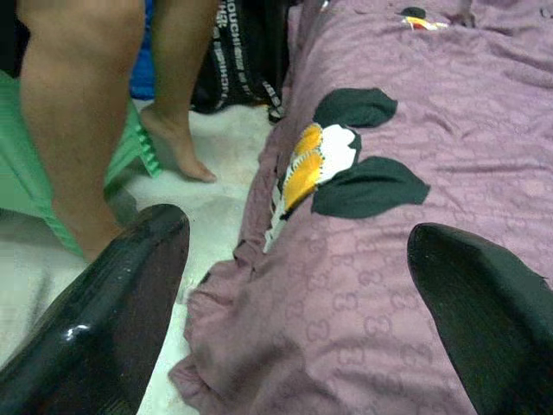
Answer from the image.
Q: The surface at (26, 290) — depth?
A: Around 701 mm.
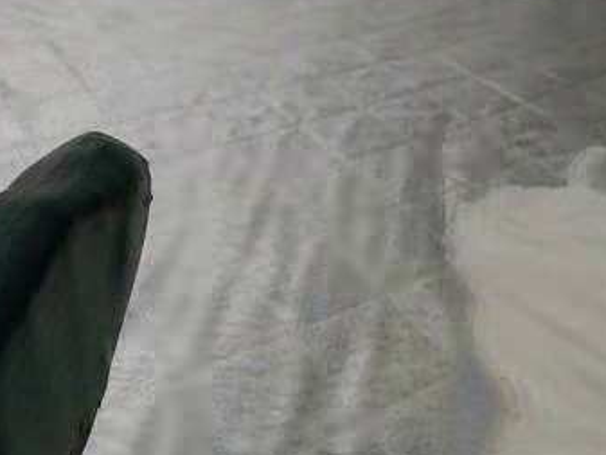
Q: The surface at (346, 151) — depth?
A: Around 824 mm.
